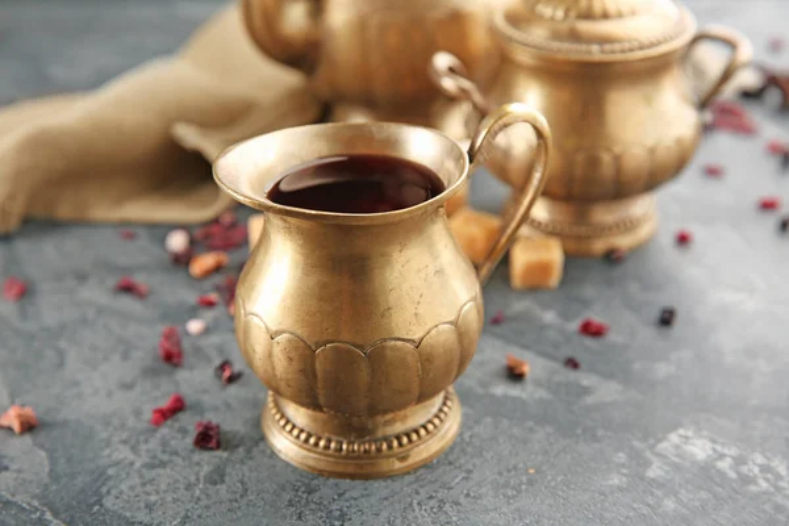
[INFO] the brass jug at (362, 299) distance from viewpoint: 18.4 inches
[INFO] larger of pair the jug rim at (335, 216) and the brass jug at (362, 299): the brass jug
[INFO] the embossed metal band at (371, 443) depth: 19.6 inches
